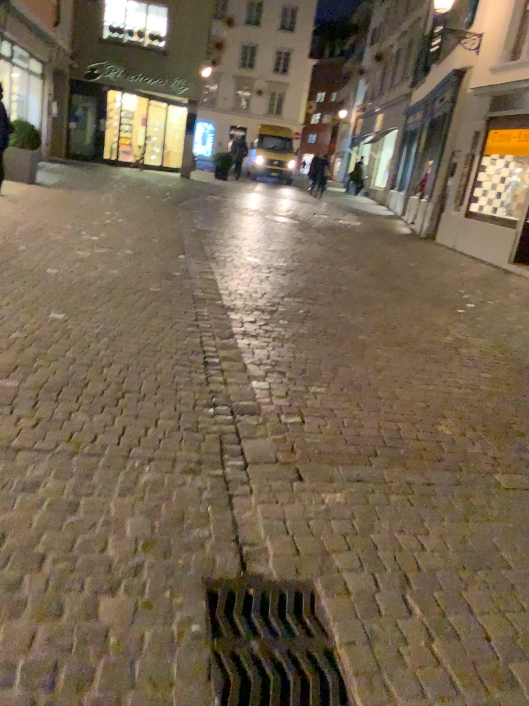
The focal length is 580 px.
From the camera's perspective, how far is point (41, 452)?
243 cm

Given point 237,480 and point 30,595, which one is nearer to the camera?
point 30,595

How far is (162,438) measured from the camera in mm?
2740

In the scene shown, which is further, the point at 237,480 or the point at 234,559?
the point at 237,480

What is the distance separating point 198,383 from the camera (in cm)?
344

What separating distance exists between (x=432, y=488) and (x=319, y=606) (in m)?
1.01

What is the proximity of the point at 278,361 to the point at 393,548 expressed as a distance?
6.45 ft

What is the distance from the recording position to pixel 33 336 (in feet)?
11.9

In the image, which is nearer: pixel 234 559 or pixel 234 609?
pixel 234 609

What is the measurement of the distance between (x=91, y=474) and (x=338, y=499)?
103 cm

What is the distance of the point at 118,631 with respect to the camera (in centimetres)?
164

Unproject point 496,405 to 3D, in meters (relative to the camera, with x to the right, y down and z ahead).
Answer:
(1.53, 0.40, 3.84)

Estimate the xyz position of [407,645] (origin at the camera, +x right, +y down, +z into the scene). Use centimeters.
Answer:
(44, 90, 176)

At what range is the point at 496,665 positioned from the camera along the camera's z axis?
1730 mm

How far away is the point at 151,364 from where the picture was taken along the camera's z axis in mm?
3586

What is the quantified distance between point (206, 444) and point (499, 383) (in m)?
2.48

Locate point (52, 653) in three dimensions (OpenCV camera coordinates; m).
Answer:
(-0.55, 0.80, 1.52)

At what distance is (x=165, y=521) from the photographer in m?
2.15

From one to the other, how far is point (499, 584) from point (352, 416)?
1.36 m

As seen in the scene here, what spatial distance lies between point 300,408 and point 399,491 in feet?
2.87

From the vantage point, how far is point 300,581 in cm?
198

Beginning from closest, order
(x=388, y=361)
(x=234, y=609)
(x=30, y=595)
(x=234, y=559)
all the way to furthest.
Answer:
(x=30, y=595) < (x=234, y=609) < (x=234, y=559) < (x=388, y=361)

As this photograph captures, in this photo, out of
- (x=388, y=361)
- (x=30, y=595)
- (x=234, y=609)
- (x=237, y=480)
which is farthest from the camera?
(x=388, y=361)
